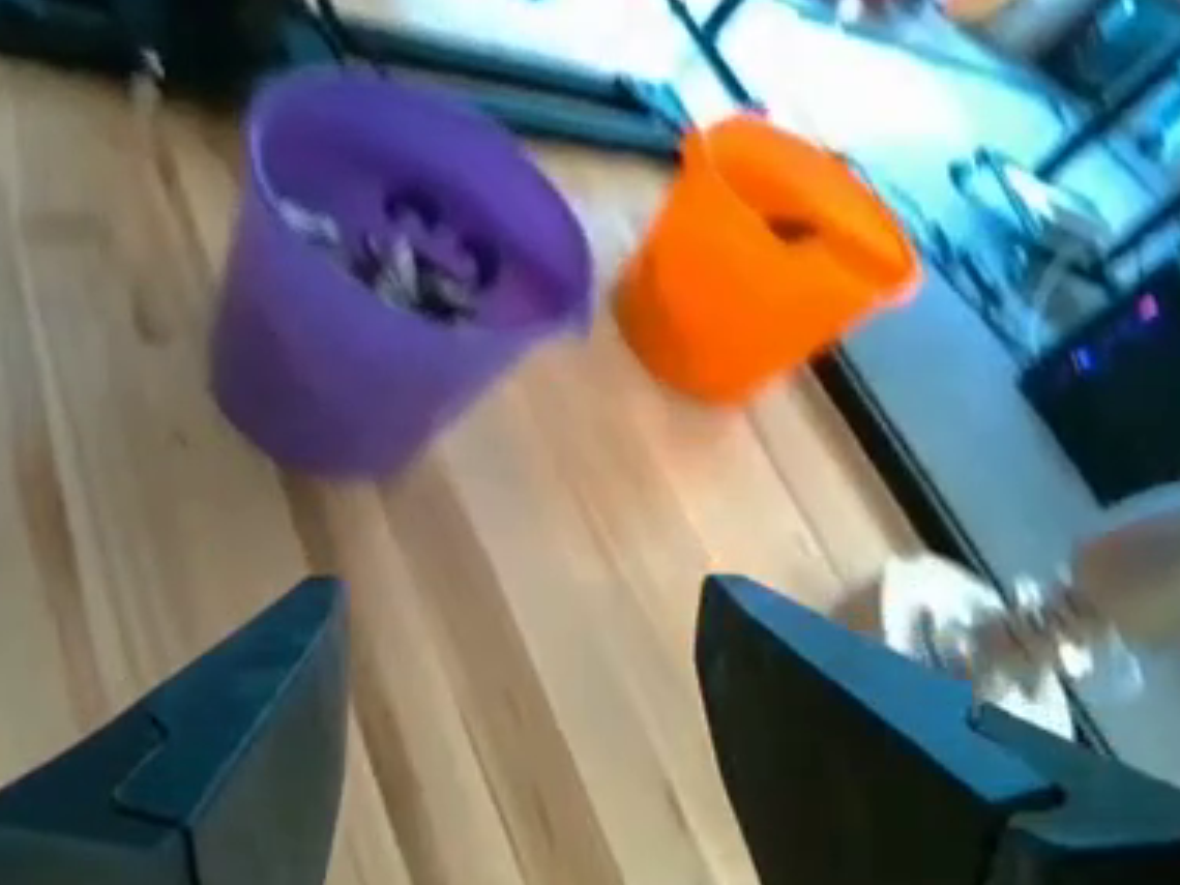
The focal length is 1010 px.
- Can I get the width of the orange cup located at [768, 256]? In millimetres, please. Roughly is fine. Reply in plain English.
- The orange cup located at [768, 256] is roughly 174 mm across.
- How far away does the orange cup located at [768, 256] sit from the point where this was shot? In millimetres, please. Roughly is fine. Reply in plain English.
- Judging by eye, the orange cup located at [768, 256] is 519 mm from the camera.
